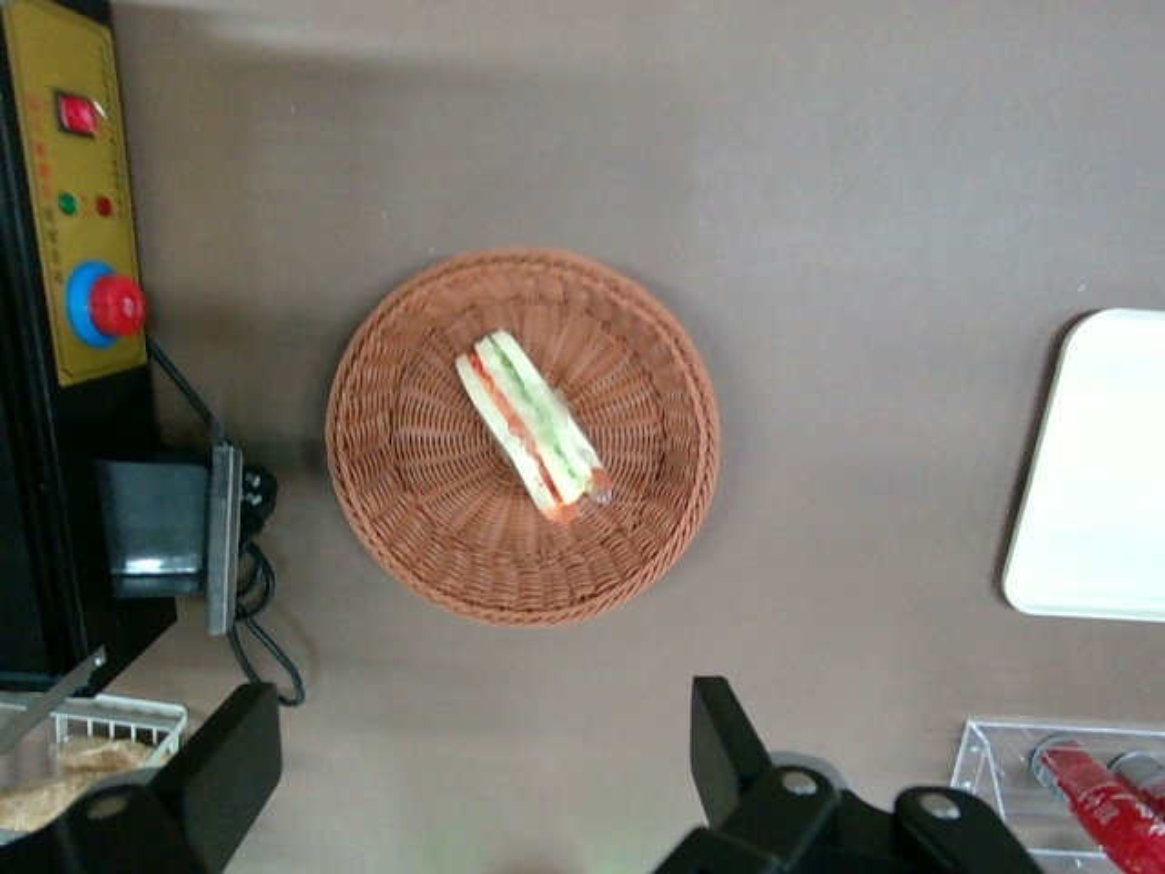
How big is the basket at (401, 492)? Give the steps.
Physical size ≈ 29.4 cm
Edges: (324, 437), (719, 437)
Size in pixels = 719 - 324 = 395 px
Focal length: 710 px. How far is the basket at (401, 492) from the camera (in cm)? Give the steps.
Distance from the camera = focal length * physical size / size in pixels = 710 * 29.4 / 395 = 52.8 cm
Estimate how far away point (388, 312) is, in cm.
50.2
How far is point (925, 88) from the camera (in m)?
0.509
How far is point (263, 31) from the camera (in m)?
0.500
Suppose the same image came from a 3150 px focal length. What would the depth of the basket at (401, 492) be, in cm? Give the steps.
Distance from the camera = focal length * physical size / size in pixels = 3150 * 29.4 / 395 = 234.5 cm
